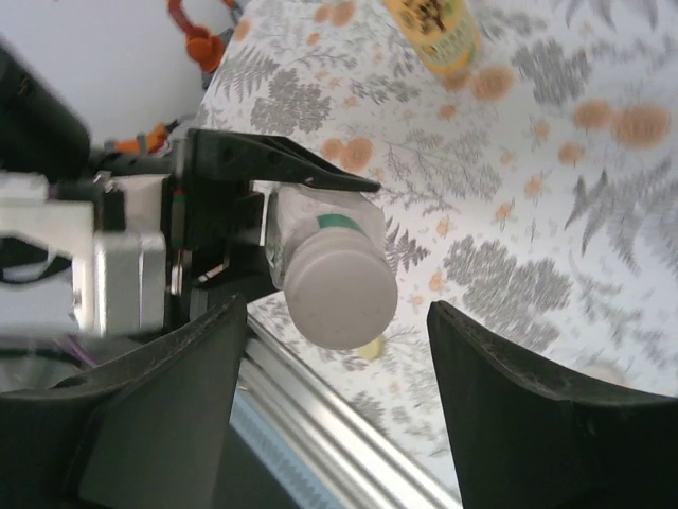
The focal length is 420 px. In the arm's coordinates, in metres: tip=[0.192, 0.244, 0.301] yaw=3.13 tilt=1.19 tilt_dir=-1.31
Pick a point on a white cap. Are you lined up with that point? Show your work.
White cap: at (340, 281)
Where the gripper would land, going straight down: (336, 306)
Offset right in the image ≈ 0.006 m
Offset up in the image ≈ 0.007 m
Image right, in the arm's axes = (cos(yaw), sin(yaw)) = (cos(3.13), sin(3.13)) = (-1.000, 0.012)
Image up, in the arm's axes = (-sin(yaw), cos(yaw)) = (-0.012, -1.000)
Move = offset right × image right + offset up × image up = 0.006 × (-1.000, 0.012) + 0.007 × (-0.012, -1.000) = (-0.006, -0.007) m
New position = tip + move = (0.192, 0.244) + (-0.006, -0.007) = (0.186, 0.237) m
Distance to move = √((-0.006)² + (-0.007)²) = 0.009 m
Lined up (within 0.02 m)? 0.009 < 0.02, so yes
